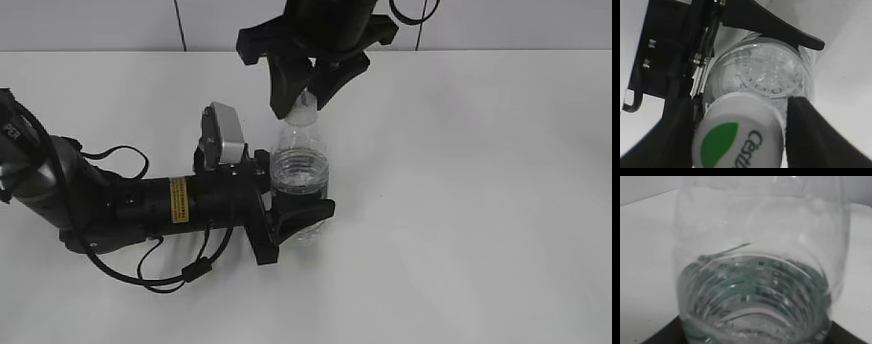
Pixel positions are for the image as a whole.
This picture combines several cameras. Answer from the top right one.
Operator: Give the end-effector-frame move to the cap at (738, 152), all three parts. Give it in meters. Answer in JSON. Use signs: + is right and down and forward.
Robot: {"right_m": -0.001, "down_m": 0.005, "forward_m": -0.011}
